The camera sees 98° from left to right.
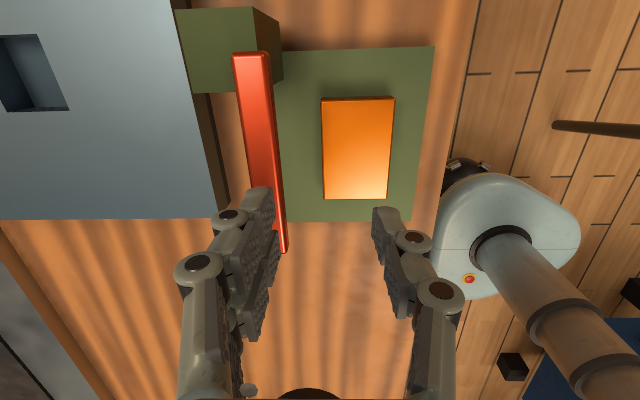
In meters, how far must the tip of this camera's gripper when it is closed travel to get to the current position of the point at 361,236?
0.18

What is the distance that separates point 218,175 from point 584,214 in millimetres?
1499

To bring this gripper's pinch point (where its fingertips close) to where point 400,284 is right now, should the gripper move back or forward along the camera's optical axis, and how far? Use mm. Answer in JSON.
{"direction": "back", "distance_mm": 47}

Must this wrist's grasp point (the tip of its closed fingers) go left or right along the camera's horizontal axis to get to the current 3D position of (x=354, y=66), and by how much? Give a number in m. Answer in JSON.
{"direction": "right", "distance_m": 0.026}

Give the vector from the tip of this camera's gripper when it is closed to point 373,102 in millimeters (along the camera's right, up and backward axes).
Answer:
(40, 93, -77)

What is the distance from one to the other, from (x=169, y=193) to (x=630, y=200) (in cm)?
164.0

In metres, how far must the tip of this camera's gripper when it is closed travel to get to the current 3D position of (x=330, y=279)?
0.22

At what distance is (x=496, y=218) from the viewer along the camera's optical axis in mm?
895

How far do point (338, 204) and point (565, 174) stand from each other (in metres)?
1.24

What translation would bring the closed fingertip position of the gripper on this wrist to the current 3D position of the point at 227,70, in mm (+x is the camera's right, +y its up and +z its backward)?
(-53, 87, -10)

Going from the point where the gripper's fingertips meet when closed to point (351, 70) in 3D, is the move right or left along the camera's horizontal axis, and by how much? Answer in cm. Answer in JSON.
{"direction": "right", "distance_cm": 2.3}

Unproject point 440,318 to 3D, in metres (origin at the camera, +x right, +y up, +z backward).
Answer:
(0.036, -0.036, -0.085)

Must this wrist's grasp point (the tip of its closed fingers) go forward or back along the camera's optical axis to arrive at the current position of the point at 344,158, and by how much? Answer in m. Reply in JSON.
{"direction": "forward", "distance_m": 0.099}

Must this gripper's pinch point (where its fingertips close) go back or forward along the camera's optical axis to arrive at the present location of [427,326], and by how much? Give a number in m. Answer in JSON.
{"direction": "back", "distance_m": 0.062}

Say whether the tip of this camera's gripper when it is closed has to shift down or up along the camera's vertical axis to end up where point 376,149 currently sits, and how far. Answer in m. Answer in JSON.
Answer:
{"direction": "up", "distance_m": 0.059}

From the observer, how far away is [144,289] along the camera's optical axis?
0.37 metres

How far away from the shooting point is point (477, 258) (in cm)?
94.5

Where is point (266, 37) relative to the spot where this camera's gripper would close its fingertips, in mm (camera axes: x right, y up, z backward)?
(-35, 115, -26)

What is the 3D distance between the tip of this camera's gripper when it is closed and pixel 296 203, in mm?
145

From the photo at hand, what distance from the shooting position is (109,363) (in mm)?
448
